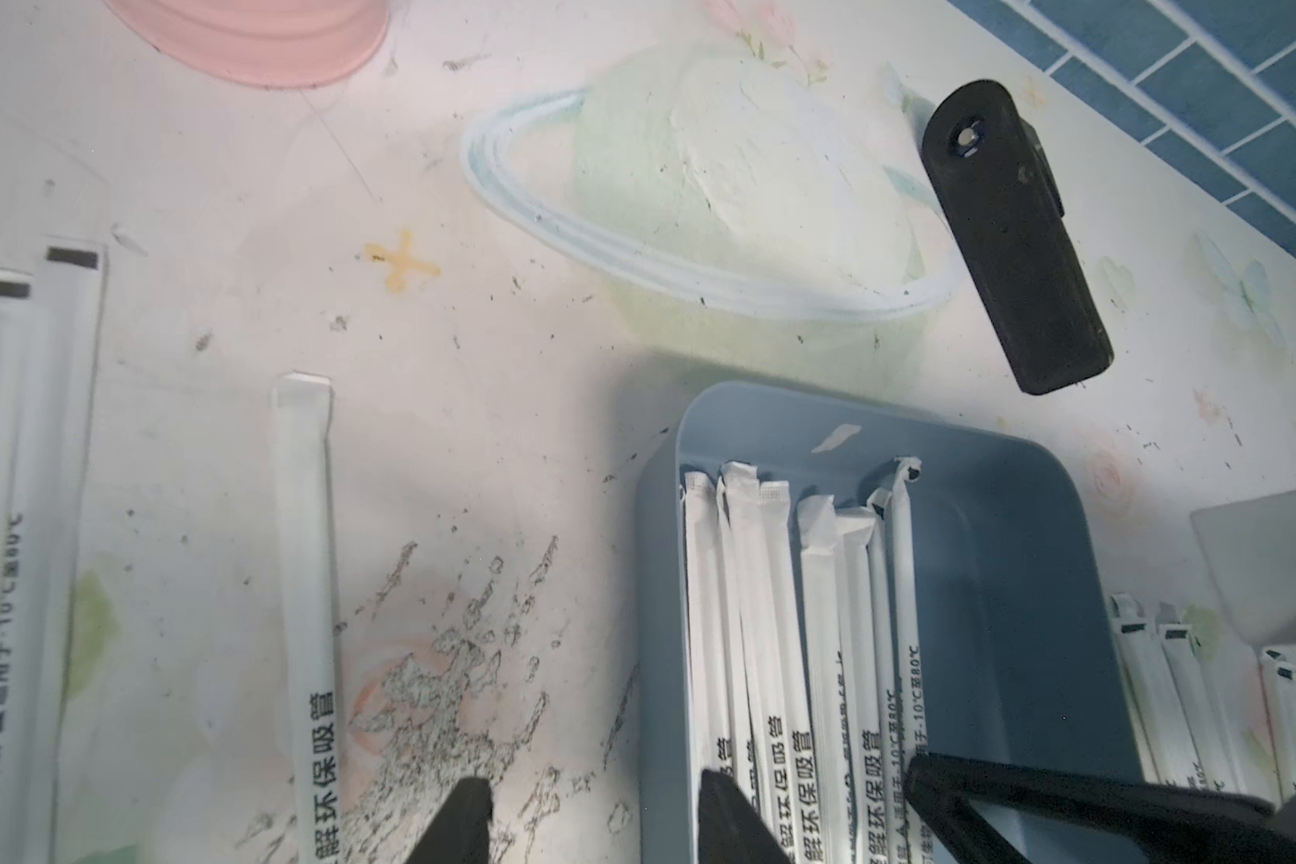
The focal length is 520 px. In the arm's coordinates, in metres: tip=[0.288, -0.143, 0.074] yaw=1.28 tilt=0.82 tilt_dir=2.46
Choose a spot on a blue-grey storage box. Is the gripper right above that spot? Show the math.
Blue-grey storage box: pixel (1017, 648)
Going straight down, the gripper lands at: (506, 727)
Offset right in the picture: about 0.214 m
Offset up in the picture: about 0.019 m
Picture right, in the arm's axes = (cos(yaw), sin(yaw)) = (cos(1.28), sin(1.28)) = (0.287, 0.958)
Picture up, in the arm's axes = (-sin(yaw), cos(yaw)) = (-0.958, 0.287)
Move = offset right * picture right + offset up * picture up = 0.214 * (0.287, 0.958) + 0.019 * (-0.958, 0.287) = (0.043, 0.210) m
Goal = tip + move = (0.288, -0.143) + (0.043, 0.210) = (0.331, 0.067) m
Distance to move = sqrt(0.043^2 + 0.210^2) = 0.214 m
Lined up (within 0.02 m)? 0.214 >= 0.02, so no
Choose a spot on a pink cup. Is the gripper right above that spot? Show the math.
Pink cup: pixel (259, 34)
Going straight down, the gripper lands at: (506, 727)
Offset right in the picture: about -0.088 m
Offset up in the picture: about 0.189 m
Picture right, in the arm's axes = (cos(yaw), sin(yaw)) = (cos(1.28), sin(1.28)) = (0.287, 0.958)
Picture up, in the arm's axes = (-sin(yaw), cos(yaw)) = (-0.958, 0.287)
Move = offset right * picture right + offset up * picture up = -0.088 * (0.287, 0.958) + 0.189 * (-0.958, 0.287) = (-0.206, -0.030) m
Goal = tip + move = (0.288, -0.143) + (-0.206, -0.030) = (0.082, -0.173) m
Distance to move = sqrt((-0.206)^2 + (-0.030)^2) = 0.208 m
Lined up (within 0.02 m)? 0.208 >= 0.02, so no
